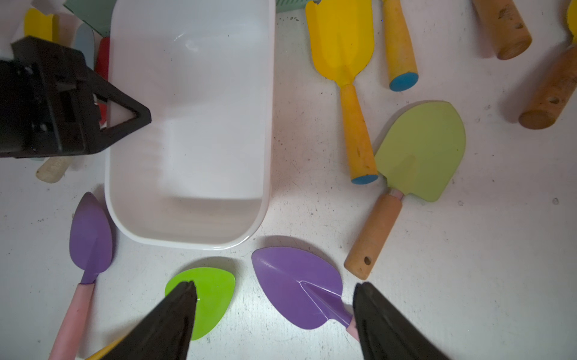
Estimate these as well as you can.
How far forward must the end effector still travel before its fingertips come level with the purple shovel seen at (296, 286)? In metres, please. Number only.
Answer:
0.087
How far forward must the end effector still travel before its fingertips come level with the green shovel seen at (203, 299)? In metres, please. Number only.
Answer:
0.092
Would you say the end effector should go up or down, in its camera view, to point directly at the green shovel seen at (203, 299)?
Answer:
down
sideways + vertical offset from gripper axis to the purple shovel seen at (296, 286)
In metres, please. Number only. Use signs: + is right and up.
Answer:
[+0.018, -0.109]
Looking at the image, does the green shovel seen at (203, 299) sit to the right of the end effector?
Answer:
nope
